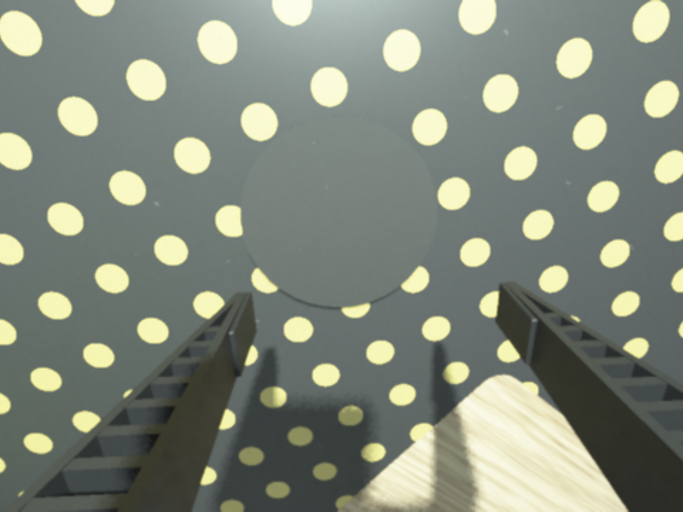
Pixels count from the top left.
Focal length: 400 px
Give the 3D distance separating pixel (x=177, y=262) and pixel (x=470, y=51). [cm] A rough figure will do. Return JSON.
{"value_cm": 17}

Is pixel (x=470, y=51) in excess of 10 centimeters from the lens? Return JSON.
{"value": true}

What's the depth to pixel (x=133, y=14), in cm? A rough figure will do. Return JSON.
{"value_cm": 17}

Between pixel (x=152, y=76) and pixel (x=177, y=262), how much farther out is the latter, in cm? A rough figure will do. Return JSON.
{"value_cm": 3}

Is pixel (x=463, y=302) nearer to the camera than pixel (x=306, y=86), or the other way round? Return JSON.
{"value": "pixel (x=306, y=86)"}

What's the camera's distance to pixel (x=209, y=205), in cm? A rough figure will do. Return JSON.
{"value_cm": 20}

